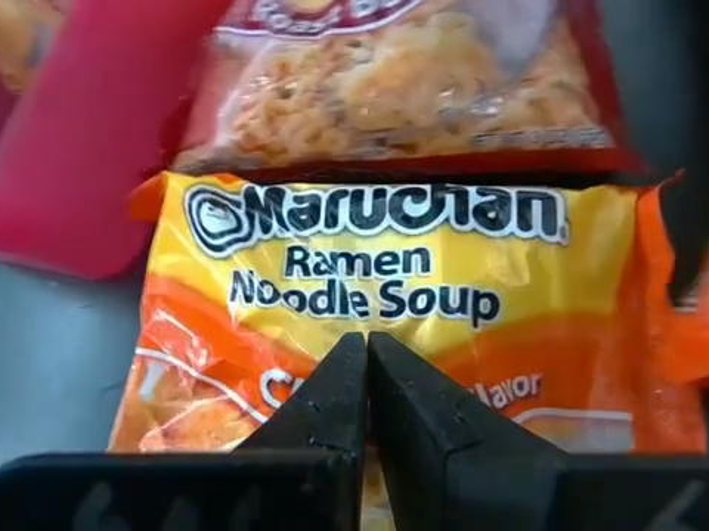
**How much distance separates the camera from the orange chicken-flavour packet @ <395, 280>?**
11.2 cm

**Tell me how far into the scene point <19, 272> sits, measured from the camera.**
20.2 cm

**point <291, 127> vs point <467, 219>, which is further away**
Point <291, 127>

**Quick check: how far is the orange chicken-flavour packet @ <395, 280> from point <463, 80>?**
5.6 cm

**the camera and point <463, 80> more than 6 cm apart?**
Yes

